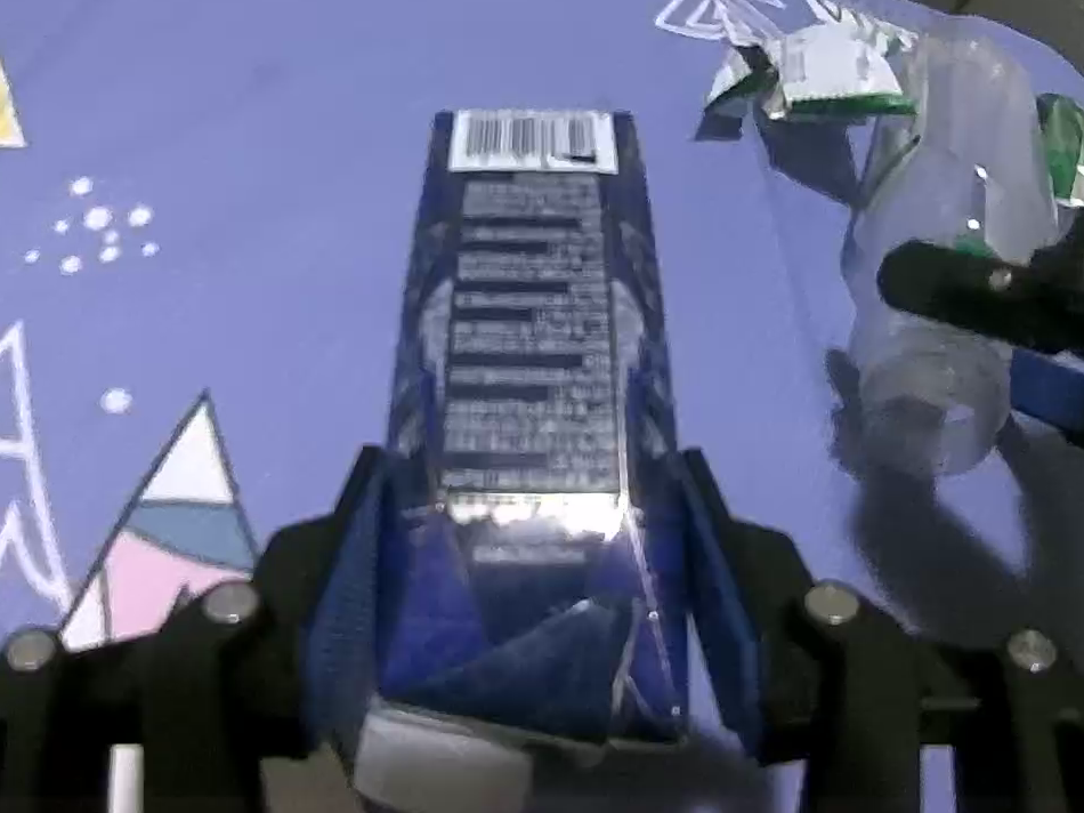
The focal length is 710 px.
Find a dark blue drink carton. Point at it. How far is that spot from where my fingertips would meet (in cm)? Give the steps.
Where the fingertips would meet: pixel (528, 492), depth: about 13.1 cm
Dark blue drink carton: pixel (533, 600), depth: about 8.9 cm
Forward = object depth - fingertip depth = 8.9 - 13.1 = -4.2 cm
Right of the fingertips: about 0.1 cm
Down from the fingertips: about 0.4 cm
Total distance = sqrt(forward^2 + right^2 + down^2) = sqrt((-4.2)^2 + 0.1^2 + 0.4^2) = 4.2 cm
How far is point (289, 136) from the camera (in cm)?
19.5
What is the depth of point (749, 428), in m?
0.173
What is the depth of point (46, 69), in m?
0.190
